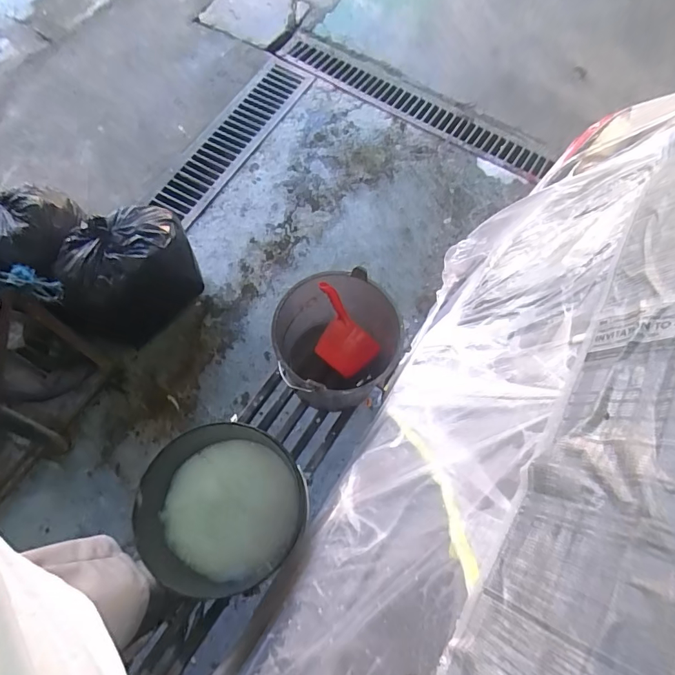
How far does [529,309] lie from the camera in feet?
2.539

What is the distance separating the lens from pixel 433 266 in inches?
90.17

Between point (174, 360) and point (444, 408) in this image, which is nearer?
point (444, 408)

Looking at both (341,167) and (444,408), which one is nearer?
(444,408)

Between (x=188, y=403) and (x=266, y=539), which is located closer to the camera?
(x=266, y=539)

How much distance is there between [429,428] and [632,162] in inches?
23.84

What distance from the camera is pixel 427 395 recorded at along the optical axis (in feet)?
2.763

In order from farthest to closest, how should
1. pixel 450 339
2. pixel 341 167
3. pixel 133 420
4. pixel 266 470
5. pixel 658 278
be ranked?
pixel 341 167 → pixel 133 420 → pixel 266 470 → pixel 450 339 → pixel 658 278

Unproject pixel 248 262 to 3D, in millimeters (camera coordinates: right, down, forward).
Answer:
(-430, -362, 2185)

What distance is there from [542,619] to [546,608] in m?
0.010

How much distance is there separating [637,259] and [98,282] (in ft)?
5.439

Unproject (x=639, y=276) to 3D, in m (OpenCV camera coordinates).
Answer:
(0.397, -0.080, 0.596)

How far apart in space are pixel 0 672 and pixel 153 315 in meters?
1.681

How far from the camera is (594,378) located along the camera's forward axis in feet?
1.786

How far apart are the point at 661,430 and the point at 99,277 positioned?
1.721 meters

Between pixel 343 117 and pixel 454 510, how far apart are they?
2523 mm

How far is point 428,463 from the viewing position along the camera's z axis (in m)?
0.709

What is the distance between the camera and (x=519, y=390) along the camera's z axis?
64.6cm

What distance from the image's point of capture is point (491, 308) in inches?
33.86

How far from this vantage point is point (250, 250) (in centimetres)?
220.7

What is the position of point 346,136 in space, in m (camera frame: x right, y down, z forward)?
(0.048, -1.111, 2.508)

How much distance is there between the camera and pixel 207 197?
232.3 cm

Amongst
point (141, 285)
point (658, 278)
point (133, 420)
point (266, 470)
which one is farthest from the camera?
point (133, 420)
